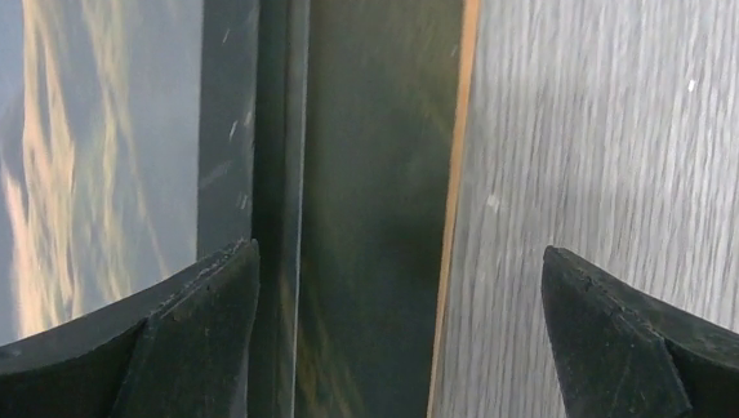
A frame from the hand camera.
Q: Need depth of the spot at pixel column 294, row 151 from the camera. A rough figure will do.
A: Its depth is about 8 in.
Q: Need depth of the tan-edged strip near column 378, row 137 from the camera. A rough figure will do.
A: Its depth is about 8 in.
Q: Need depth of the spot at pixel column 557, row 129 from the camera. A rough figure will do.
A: Its depth is about 7 in.
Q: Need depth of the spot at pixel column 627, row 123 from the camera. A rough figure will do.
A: Its depth is about 7 in.
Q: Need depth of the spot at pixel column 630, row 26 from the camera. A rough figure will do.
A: Its depth is about 7 in.
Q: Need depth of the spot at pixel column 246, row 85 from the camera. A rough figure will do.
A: Its depth is about 7 in.
